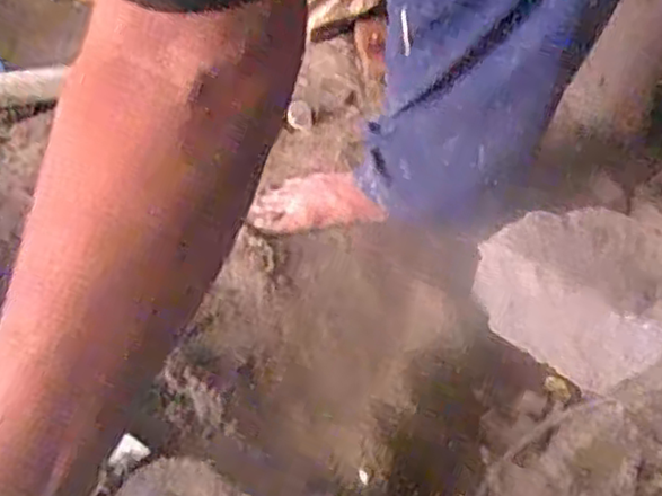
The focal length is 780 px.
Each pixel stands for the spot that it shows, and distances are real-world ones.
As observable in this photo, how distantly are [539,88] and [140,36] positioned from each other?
53.5 cm

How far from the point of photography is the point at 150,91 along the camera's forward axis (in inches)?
12.36

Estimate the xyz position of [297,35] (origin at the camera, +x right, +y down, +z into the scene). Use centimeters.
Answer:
(-1.5, -9.3, 34.3)

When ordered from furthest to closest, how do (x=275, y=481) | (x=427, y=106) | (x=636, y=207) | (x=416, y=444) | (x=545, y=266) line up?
(x=636, y=207) → (x=427, y=106) → (x=545, y=266) → (x=416, y=444) → (x=275, y=481)

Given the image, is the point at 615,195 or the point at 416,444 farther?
the point at 615,195

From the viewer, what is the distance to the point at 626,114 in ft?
3.33

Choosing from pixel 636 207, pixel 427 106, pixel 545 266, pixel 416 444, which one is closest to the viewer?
pixel 416 444

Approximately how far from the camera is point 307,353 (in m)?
0.71

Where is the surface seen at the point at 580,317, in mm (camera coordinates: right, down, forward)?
(210, 58, 654)

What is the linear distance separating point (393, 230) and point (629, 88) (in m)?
0.41

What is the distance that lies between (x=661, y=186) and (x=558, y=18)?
365 mm

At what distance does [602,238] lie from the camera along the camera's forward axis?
70.4 centimetres

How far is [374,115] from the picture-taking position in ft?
2.83

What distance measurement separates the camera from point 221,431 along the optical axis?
0.61 m

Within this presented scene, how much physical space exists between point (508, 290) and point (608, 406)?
1.167 ft

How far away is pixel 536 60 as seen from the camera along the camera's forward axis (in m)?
0.74

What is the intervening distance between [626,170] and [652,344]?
1.470 ft

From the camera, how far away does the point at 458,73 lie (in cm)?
76.9

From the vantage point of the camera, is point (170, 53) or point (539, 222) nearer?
point (170, 53)

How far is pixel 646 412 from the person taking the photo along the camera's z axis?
0.35 m

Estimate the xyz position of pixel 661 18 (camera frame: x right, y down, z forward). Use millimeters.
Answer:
(428, -297, 1004)

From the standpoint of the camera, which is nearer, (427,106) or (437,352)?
(437,352)

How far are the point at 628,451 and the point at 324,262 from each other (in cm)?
51.0
